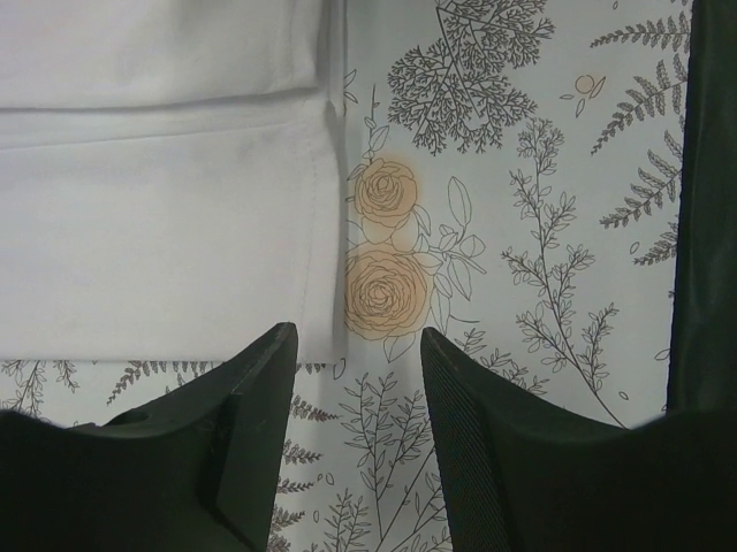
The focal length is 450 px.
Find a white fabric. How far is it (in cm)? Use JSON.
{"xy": [73, 52], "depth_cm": 20.2}
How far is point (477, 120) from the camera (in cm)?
18.3
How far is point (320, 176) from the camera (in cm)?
18.9
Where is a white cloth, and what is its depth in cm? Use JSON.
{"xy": [169, 230], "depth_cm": 19.6}
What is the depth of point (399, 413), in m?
0.184
